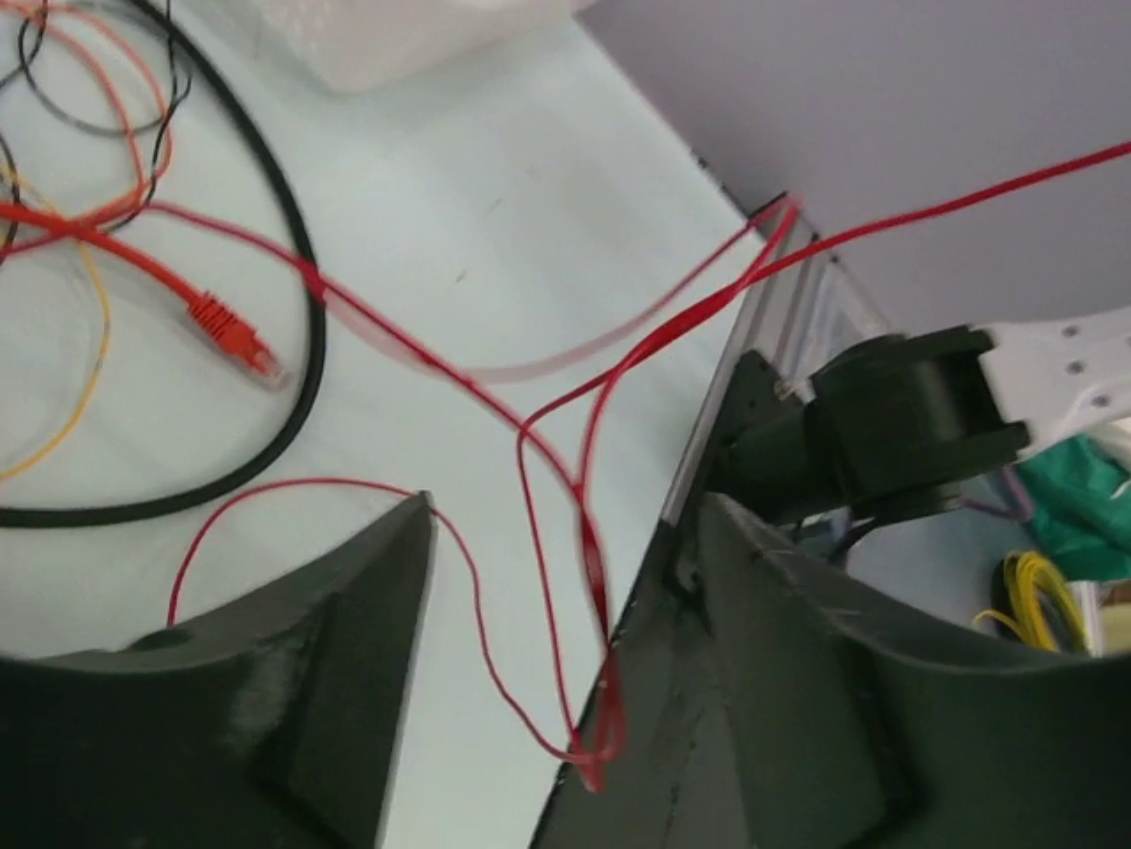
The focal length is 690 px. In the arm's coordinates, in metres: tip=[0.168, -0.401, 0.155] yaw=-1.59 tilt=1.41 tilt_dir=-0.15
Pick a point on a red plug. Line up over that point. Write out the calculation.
Red plug: at (209, 313)
Where the gripper would land: (326, 624)
Error right in the picture ≈ -0.066 m
Error up in the picture ≈ 0.101 m
Picture right, in the arm's axes = (cos(yaw), sin(yaw)) = (cos(-1.59), sin(-1.59)) = (-0.019, -1.000)
Picture up, in the arm's axes = (-sin(yaw), cos(yaw)) = (1.000, -0.019)
Move = error right · picture right + error up · picture up = -0.066 · (-0.019, -1.000) + 0.101 · (1.000, -0.019) = (0.102, 0.064) m
New position = tip + move = (0.168, -0.401) + (0.102, 0.064) = (0.270, -0.337) m
Distance to move = √(0.102² + 0.064²) = 0.120 m
Lined up to begin with (within 0.02 m)? 0.120 ≥ 0.02, so no
